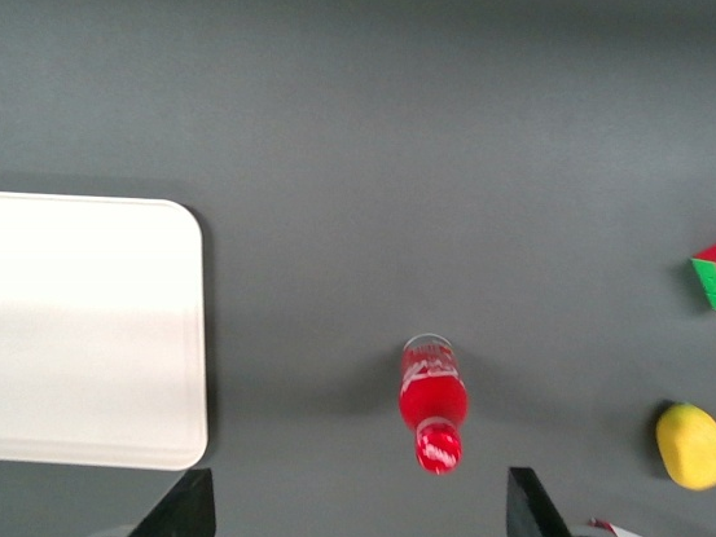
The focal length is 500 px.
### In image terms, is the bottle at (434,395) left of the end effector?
nope

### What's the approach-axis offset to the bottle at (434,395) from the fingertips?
Close to 7.6 inches.

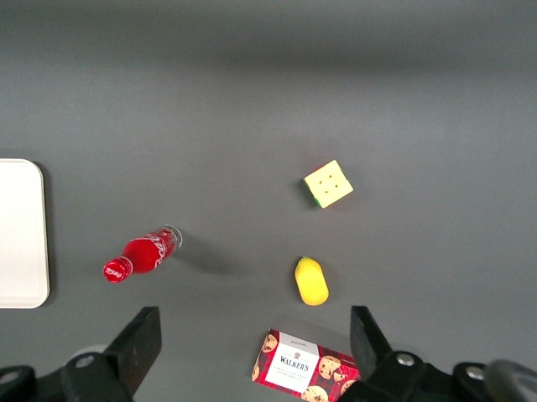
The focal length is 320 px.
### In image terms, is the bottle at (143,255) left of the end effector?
yep

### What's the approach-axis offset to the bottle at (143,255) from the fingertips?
Close to 11.0 inches.

